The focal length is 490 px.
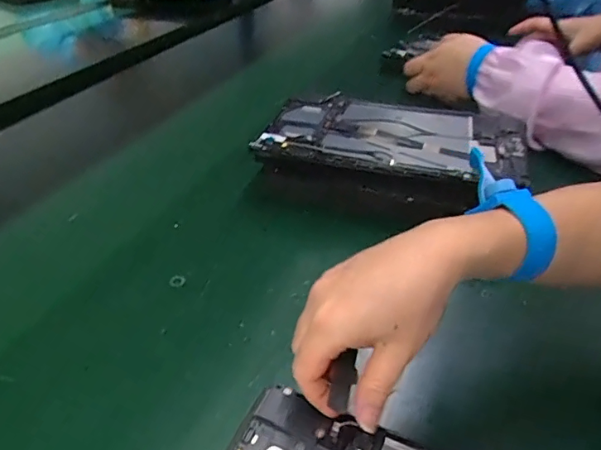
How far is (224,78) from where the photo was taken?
1.192m

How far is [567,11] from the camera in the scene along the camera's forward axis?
1.009 metres

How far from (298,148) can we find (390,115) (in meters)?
0.119

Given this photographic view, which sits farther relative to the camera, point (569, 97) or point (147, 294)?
point (569, 97)

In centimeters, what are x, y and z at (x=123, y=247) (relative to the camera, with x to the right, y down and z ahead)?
(-15.0, 1.9, 41.8)

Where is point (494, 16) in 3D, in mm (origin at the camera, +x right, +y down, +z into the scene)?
(384, -414, 978)

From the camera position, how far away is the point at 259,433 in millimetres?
256

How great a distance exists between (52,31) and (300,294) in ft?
4.900

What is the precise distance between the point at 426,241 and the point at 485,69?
0.409 m

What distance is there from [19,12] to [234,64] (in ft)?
1.848

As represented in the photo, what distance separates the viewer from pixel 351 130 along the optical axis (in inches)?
19.14

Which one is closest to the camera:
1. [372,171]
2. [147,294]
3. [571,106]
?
[147,294]

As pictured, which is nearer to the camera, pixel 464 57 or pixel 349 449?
pixel 349 449

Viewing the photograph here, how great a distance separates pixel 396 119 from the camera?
497 millimetres

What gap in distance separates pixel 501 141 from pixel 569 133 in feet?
0.354

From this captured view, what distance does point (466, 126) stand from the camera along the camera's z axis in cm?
48.8

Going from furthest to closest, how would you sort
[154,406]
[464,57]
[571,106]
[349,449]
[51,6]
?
1. [51,6]
2. [464,57]
3. [571,106]
4. [154,406]
5. [349,449]

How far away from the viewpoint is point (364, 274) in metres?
0.239

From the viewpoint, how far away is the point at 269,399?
0.270 metres

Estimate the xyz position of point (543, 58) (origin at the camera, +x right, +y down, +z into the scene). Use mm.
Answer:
(264, -181, 536)

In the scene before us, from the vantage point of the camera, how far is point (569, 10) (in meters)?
1.009

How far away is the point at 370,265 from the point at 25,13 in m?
1.334
